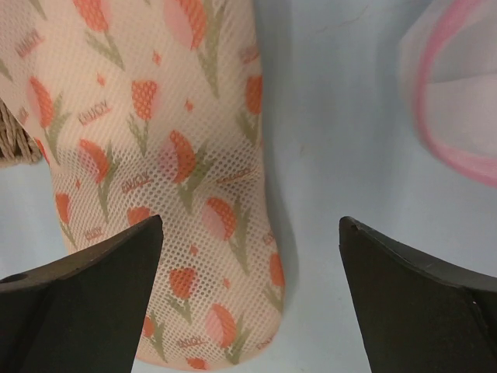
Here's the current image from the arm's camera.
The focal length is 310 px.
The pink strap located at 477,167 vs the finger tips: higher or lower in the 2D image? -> Higher.
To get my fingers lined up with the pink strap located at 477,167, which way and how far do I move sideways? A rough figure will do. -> Right 0.10 m.
